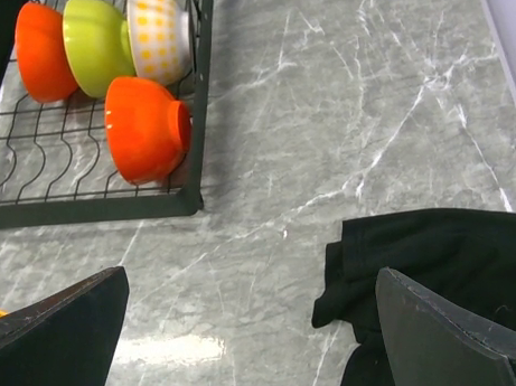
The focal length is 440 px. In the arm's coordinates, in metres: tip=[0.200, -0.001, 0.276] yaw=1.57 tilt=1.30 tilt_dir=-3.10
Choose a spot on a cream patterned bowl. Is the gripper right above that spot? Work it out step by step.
Cream patterned bowl: pixel (160, 43)
Spot straight below the gripper: (310, 366)
Offset right in the image ≈ -0.136 m
Offset up in the image ≈ 0.315 m
Image right, in the arm's axes = (cos(yaw), sin(yaw)) = (cos(1.57), sin(1.57)) = (0.001, 1.000)
Image up, in the arm's axes = (-sin(yaw), cos(yaw)) = (-1.000, 0.001)
Move = offset right · image right + offset up · image up = -0.136 · (0.001, 1.000) + 0.315 · (-1.000, 0.001) = (-0.315, -0.136) m
Goal = tip + move = (0.200, -0.001) + (-0.315, -0.136) = (-0.115, -0.137) m
Distance to move = √((-0.315)² + (-0.136)²) = 0.343 m
Lined up (within 0.02 m)? 0.343 ≥ 0.02, so no
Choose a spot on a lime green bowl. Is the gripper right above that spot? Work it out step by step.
Lime green bowl: pixel (95, 31)
Spot straight below the gripper: (310, 366)
Offset right in the image ≈ -0.209 m
Offset up in the image ≈ 0.335 m
Image right, in the arm's axes = (cos(yaw), sin(yaw)) = (cos(1.57), sin(1.57)) = (0.001, 1.000)
Image up, in the arm's axes = (-sin(yaw), cos(yaw)) = (-1.000, 0.001)
Move = offset right · image right + offset up · image up = -0.209 · (0.001, 1.000) + 0.335 · (-1.000, 0.001) = (-0.335, -0.209) m
Goal = tip + move = (0.200, -0.001) + (-0.335, -0.209) = (-0.135, -0.210) m
Distance to move = √((-0.335)² + (-0.209)²) = 0.395 m
Lined up (within 0.02 m)? 0.395 ≥ 0.02, so no
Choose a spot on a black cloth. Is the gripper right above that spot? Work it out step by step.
Black cloth: pixel (510, 269)
Spot straight below the gripper: (310, 366)
Offset right in the image ≈ 0.178 m
Offset up in the image ≈ 0.074 m
Image right, in the arm's axes = (cos(yaw), sin(yaw)) = (cos(1.57), sin(1.57)) = (0.001, 1.000)
Image up, in the arm's axes = (-sin(yaw), cos(yaw)) = (-1.000, 0.001)
Move = offset right · image right + offset up · image up = 0.178 · (0.001, 1.000) + 0.074 · (-1.000, 0.001) = (-0.074, 0.178) m
Goal = tip + move = (0.200, -0.001) + (-0.074, 0.178) = (0.126, 0.177) m
Distance to move = √((-0.074)² + 0.178²) = 0.193 m
Lined up (within 0.02 m)? 0.193 ≥ 0.02, so no
